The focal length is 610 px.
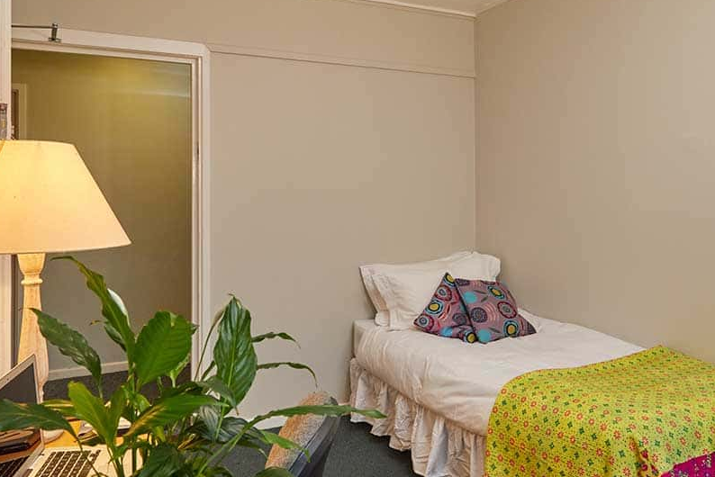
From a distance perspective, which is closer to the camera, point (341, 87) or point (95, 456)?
point (95, 456)

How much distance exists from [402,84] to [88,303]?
9.69 ft

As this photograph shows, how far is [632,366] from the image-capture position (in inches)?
105

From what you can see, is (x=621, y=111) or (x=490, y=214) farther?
(x=490, y=214)

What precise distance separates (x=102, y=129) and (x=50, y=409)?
439 cm

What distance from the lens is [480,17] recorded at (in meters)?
4.12

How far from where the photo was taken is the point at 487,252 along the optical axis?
13.4 ft

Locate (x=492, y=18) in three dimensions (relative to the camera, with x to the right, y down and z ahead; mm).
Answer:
(879, -1434, 4017)

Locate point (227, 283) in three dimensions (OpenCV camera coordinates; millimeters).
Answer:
(-745, 262, 3506)

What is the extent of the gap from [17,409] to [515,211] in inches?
133

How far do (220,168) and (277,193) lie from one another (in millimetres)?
365

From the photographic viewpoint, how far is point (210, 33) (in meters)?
3.45

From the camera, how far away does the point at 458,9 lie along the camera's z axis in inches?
159

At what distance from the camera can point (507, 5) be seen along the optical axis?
12.7 feet

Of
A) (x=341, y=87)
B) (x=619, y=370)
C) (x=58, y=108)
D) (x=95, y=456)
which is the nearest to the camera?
(x=95, y=456)

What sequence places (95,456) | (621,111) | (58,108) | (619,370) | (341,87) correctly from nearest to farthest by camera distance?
(95,456), (619,370), (621,111), (341,87), (58,108)

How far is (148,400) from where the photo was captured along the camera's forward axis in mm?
927

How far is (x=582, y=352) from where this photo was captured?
9.48 feet

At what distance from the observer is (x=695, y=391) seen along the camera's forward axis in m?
2.27

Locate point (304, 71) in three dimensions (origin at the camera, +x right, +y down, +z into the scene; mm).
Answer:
(-314, -997, 3695)

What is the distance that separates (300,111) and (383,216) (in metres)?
0.83

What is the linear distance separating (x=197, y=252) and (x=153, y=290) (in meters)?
1.80

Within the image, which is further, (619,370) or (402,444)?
(402,444)
